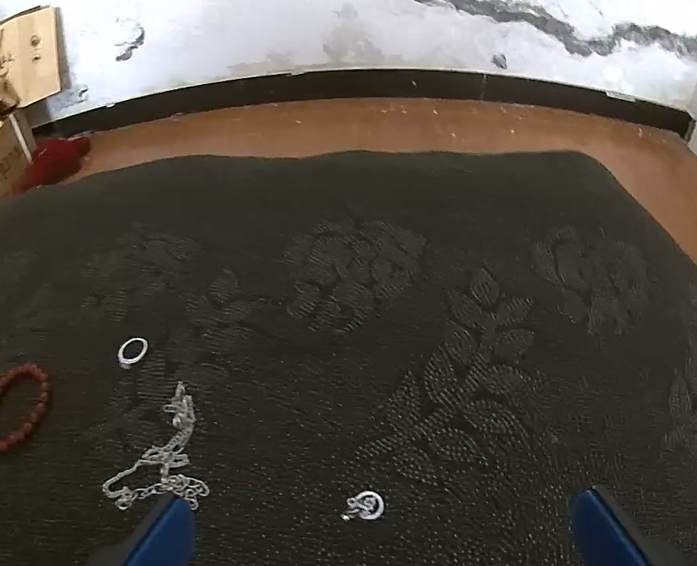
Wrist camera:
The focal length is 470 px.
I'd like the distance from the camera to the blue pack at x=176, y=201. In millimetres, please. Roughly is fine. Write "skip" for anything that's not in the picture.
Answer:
skip
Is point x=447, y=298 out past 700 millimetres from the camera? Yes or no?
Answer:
no
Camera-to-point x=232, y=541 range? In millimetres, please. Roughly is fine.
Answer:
183 millimetres
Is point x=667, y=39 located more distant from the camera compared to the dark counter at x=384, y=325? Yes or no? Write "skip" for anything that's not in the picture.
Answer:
yes
